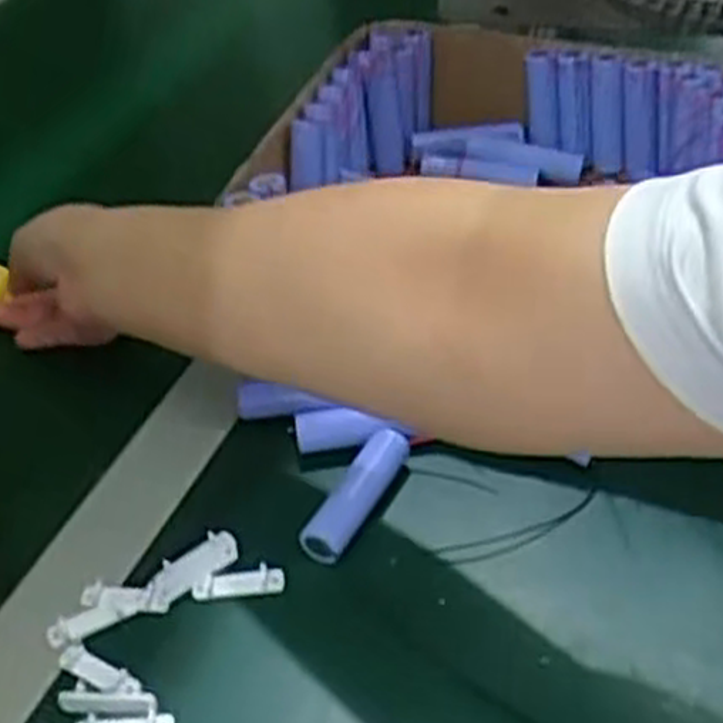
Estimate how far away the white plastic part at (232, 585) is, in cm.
46.4
